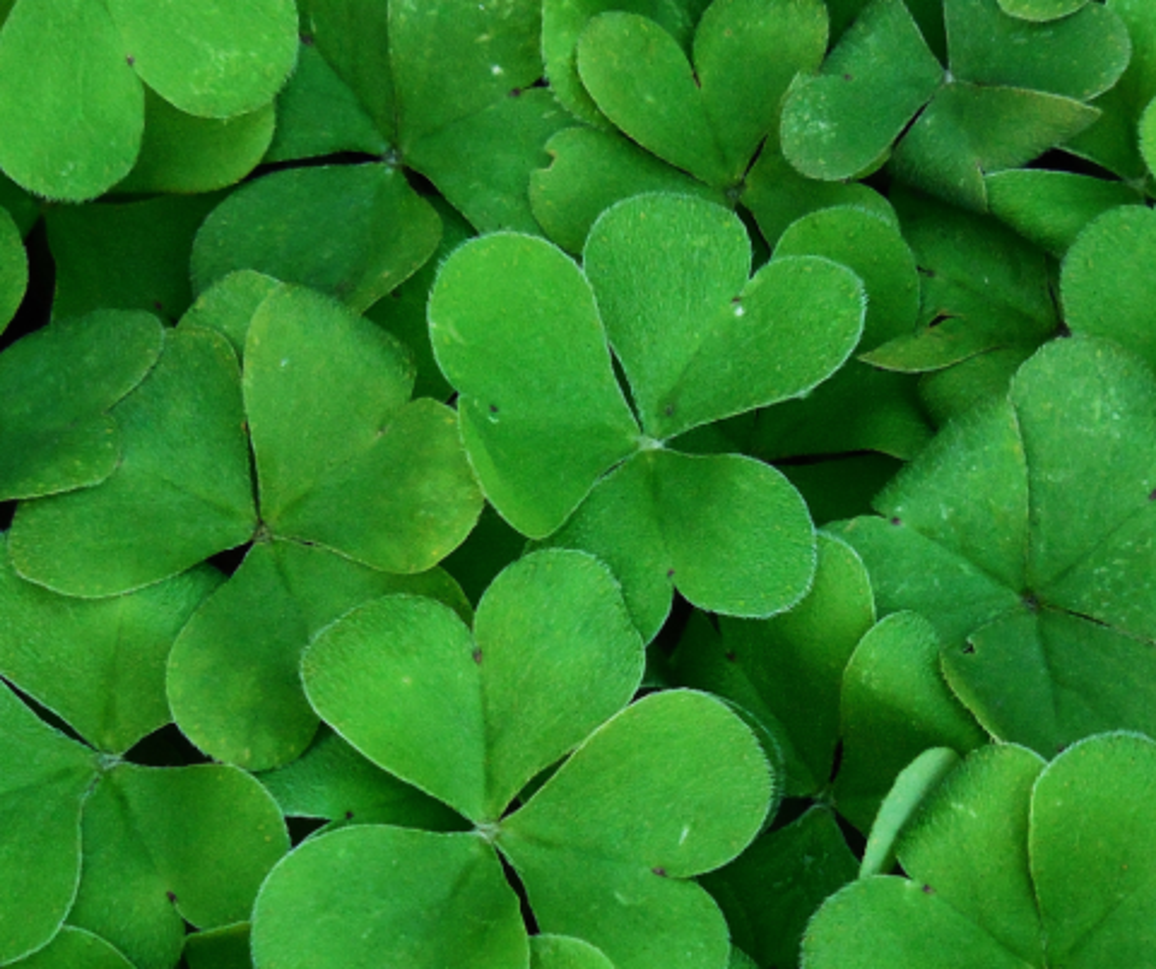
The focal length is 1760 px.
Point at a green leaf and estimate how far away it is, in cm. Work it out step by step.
Position in the image: (480, 680)
Opposite edges: (326, 719), (637, 637)
Size in pixels = √((637 - 326)² + (719 - 637)²) = 322 px
Physical size ≈ 2.2 cm
Distance from the camera = focal length · physical size / size in pixels = 1760 · 2.2 / 322 = 12.0 cm
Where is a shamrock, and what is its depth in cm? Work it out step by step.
Position in the image: (290, 456)
Opposite edges: (15, 524), (449, 413)
Size in pixels = √((449 - 15)² + (524 - 413)²) = 448 px
Physical size ≈ 3.3 cm
Distance from the camera = focal length · physical size / size in pixels = 1760 · 3.3 / 448 = 13.0 cm
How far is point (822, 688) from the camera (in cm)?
12.8
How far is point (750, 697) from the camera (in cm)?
13.1
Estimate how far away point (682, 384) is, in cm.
13.0
